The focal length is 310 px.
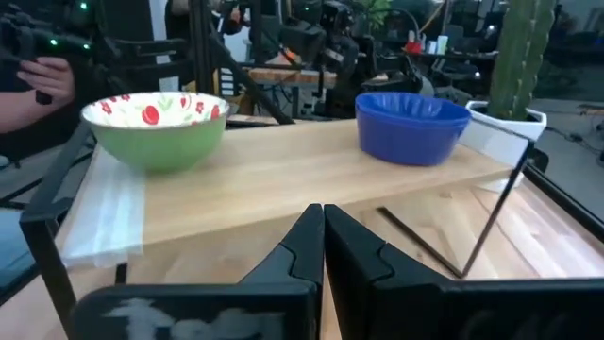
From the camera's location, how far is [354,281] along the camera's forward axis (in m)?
0.070

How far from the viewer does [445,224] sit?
0.469m

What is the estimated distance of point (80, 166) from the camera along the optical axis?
0.242m

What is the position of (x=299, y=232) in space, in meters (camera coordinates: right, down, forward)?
(-0.001, 0.016, 0.082)

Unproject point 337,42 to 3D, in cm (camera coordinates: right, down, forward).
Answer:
(6.5, -23.4, 55.8)

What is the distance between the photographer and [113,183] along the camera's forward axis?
0.825ft

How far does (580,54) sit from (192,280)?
511.3 cm

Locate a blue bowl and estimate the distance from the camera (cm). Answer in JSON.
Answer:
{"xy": [412, 124], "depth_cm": 28.5}

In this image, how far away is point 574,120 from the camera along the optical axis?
4.005 m

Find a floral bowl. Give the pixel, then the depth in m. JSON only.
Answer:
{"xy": [156, 127], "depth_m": 0.220}

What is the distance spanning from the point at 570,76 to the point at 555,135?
826mm

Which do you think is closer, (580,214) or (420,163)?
(420,163)

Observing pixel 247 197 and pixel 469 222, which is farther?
pixel 469 222

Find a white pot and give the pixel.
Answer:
(497,142)

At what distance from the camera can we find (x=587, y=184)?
252.1 cm

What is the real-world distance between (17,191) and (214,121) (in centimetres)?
302.5

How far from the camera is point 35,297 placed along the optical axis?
31.8 cm

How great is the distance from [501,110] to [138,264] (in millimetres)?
623

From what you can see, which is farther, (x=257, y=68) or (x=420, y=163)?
(x=257, y=68)

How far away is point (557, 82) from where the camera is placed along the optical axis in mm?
3858
